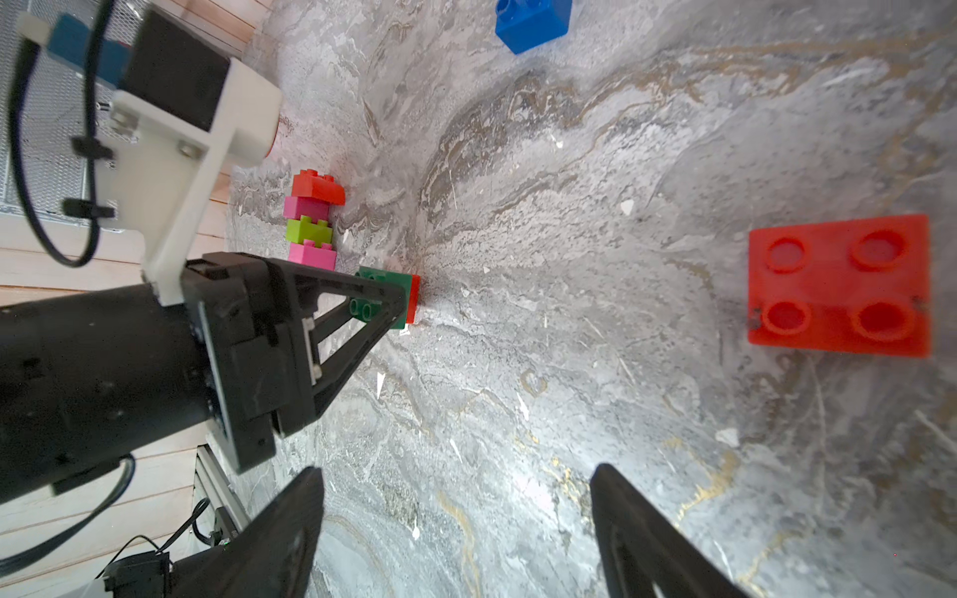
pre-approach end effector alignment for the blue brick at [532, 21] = Right: 3.4 centimetres, up: 12.7 centimetres.
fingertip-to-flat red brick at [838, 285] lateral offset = Right: 9.7 centimetres.
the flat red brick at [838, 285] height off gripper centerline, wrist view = Up: 5.1 centimetres.
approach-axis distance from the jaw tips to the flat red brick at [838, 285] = 1.6 centimetres.
